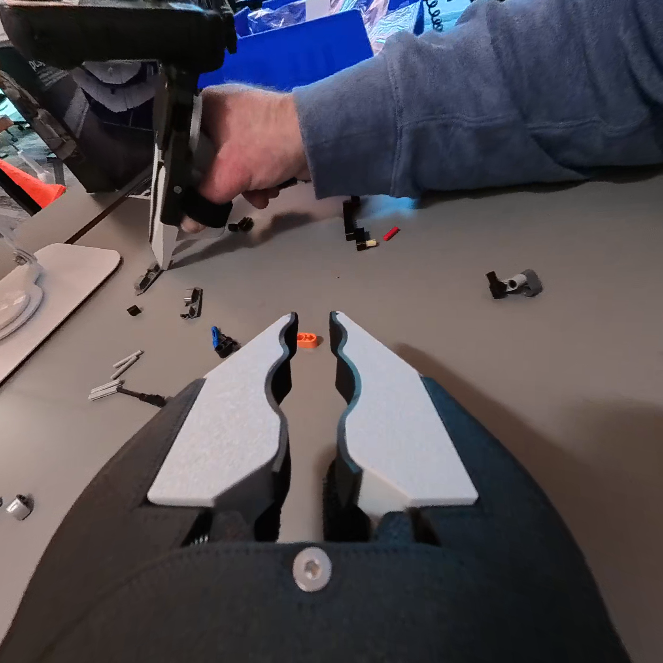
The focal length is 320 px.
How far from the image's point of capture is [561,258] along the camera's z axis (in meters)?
0.226

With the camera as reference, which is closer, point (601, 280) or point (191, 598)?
point (191, 598)

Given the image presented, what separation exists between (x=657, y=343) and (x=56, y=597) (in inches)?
9.96

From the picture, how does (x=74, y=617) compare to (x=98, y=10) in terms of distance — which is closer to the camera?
(x=74, y=617)

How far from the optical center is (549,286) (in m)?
0.213

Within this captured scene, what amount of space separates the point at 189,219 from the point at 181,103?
0.081 metres

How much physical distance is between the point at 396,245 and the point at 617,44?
0.161 m

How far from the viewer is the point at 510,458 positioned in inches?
2.82

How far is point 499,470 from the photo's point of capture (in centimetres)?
6.9

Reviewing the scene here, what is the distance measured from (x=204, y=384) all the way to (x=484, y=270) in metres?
0.210

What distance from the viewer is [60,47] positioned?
18.5cm

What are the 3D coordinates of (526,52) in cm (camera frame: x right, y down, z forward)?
(11.8, -17.1, 21.3)

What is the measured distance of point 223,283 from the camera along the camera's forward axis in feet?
0.932

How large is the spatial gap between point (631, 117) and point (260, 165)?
0.805 ft

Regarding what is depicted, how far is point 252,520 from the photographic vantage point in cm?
7.1

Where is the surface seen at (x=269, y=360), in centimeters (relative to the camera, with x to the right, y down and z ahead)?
(-2.0, 1.0, 10.0)

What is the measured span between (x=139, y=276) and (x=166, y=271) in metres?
0.032

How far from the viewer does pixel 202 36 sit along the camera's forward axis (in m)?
0.211

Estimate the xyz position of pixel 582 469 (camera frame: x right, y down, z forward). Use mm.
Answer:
(113, 63, 148)

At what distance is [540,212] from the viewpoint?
257 millimetres
